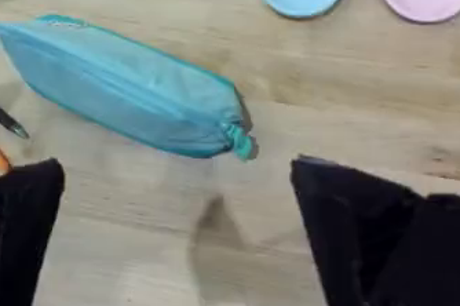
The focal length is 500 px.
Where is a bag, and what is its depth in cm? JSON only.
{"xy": [123, 84], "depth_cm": 39.4}
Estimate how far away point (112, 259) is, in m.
0.460
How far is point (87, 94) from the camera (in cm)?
42.9
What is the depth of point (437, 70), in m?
0.446
